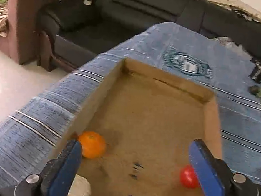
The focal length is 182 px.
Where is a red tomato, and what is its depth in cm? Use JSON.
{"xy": [187, 176], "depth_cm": 21.1}
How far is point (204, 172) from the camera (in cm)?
8.3
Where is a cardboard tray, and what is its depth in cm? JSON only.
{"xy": [210, 118], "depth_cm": 31.5}
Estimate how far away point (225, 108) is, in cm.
37.4
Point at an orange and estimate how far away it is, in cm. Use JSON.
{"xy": [93, 144], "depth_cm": 20.6}
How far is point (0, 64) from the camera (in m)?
1.325
